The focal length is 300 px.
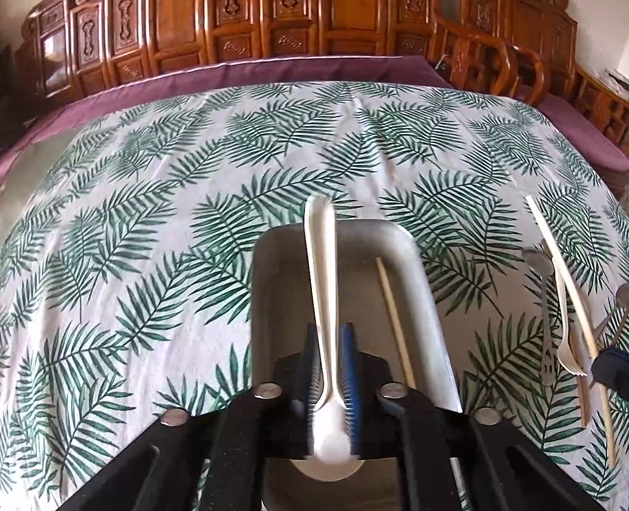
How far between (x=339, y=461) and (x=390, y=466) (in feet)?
0.472

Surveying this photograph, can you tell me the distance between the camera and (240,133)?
418 millimetres

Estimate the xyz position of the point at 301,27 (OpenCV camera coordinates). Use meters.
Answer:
(-0.062, -0.870, 0.924)

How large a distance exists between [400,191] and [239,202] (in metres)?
0.185

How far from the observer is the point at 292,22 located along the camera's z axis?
35.73 inches

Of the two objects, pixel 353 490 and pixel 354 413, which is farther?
pixel 353 490

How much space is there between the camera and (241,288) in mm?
263

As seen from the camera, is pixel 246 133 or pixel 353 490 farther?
pixel 246 133

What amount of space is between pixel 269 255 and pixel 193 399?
0.131m

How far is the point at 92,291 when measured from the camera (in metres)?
0.258

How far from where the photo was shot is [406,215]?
0.315 m

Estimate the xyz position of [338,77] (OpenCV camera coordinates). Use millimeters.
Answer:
(67, -552, 825)

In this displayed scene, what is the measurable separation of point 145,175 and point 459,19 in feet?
4.295

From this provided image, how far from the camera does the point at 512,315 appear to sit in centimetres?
23.9

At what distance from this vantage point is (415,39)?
0.944 metres

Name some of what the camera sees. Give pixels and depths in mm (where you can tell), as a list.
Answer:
- grey tray (277, 316): 237 mm
- white spoon (324, 276)
- wooden chopstick (395, 321): 236 mm

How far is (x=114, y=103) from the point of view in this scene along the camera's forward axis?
842mm

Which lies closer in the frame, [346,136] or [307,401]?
[307,401]
